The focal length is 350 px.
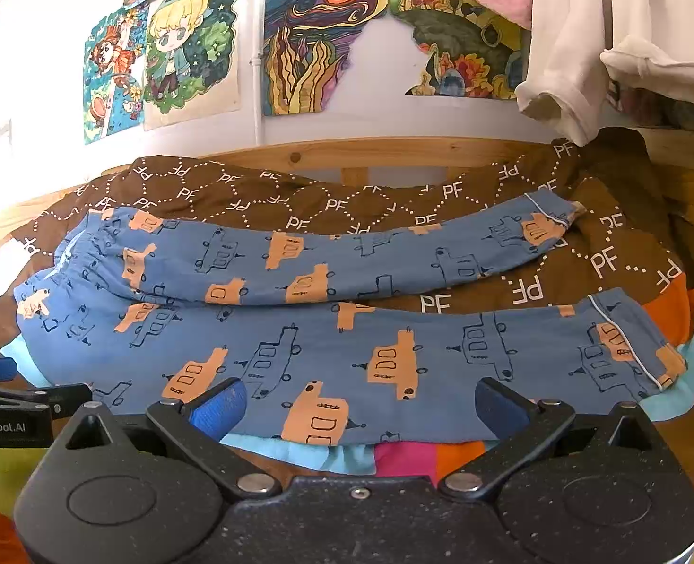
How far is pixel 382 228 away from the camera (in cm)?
52.1

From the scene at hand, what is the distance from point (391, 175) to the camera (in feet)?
1.995

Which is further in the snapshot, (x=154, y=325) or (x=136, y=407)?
(x=154, y=325)

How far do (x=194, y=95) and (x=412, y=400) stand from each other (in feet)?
2.550

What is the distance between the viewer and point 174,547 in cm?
3.4

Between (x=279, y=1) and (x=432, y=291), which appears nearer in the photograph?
(x=432, y=291)

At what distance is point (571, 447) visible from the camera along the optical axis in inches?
2.61

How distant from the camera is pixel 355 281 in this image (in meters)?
0.352

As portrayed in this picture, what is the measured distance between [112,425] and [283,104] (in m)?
0.714

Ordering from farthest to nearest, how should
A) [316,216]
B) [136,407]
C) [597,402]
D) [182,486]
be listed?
[316,216]
[136,407]
[597,402]
[182,486]

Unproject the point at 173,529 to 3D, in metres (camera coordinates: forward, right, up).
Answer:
(0.038, -0.026, -0.036)

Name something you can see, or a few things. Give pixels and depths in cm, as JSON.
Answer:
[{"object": "multicoloured sheet", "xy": [403, 457], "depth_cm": 17.2}, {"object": "wooden bed rail", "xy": [379, 152], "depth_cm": 59.7}]

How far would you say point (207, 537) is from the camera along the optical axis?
3.8 cm

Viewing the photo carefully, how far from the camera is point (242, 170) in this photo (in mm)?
578

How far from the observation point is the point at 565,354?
8.47 inches

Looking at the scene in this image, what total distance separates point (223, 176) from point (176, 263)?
24.2 centimetres

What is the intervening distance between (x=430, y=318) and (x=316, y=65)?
578 mm

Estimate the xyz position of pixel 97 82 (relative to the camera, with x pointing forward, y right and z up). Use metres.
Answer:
(0.676, -0.701, 0.561)
